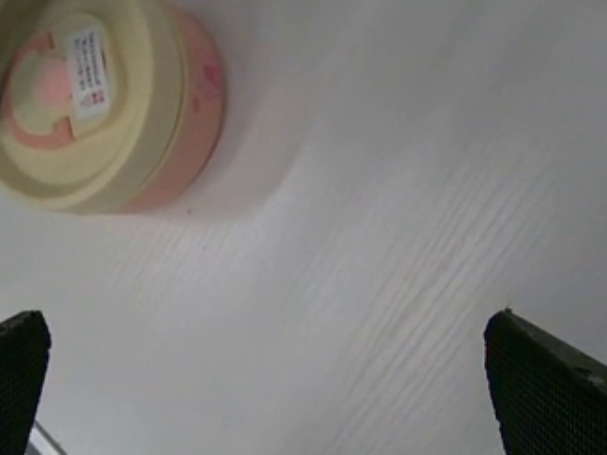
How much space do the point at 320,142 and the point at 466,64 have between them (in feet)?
0.246

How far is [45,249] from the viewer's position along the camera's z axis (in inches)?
16.27

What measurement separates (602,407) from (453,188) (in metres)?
0.224

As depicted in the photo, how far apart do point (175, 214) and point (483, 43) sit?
0.173 metres

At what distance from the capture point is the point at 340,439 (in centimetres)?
33.5

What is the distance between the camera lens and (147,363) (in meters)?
0.381

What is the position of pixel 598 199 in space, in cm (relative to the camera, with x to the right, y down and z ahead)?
(11.8, -1.1, 29.3)

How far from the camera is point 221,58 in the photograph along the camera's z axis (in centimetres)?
36.9

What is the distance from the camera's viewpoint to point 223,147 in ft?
1.202

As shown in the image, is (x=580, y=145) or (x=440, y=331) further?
(x=440, y=331)

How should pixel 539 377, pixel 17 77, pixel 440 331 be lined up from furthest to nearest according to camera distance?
pixel 17 77 > pixel 440 331 > pixel 539 377

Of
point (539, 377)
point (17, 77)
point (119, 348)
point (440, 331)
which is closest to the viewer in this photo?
point (539, 377)

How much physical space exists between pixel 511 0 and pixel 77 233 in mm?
255

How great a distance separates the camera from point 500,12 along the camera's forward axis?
0.312 m

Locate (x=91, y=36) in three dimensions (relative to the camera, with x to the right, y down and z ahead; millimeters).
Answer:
(-95, -85, 322)

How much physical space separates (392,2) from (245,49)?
0.077m

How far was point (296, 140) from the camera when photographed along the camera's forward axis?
13.76 inches

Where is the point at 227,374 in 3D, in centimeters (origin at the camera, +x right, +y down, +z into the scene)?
(-3.8, 7.3, 36.1)

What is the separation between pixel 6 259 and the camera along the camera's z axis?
0.426m

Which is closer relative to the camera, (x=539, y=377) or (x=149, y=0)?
(x=539, y=377)

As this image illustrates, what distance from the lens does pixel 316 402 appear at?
0.341m

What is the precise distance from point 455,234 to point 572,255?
0.048 meters

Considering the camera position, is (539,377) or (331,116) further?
(331,116)
